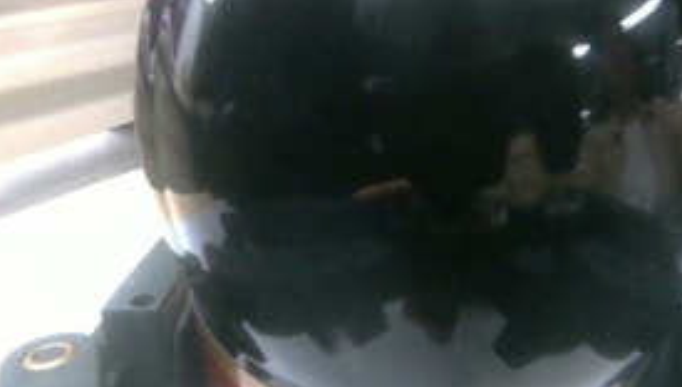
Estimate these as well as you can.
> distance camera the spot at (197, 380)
0.084 metres.
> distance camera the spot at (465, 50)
0.043 metres.
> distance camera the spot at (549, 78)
0.043 metres.
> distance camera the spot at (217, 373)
0.077 metres.
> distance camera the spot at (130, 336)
0.075 metres.
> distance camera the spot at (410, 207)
0.047 metres.
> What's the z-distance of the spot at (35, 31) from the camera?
1.293 metres.
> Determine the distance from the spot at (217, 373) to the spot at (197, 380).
0.009 metres.
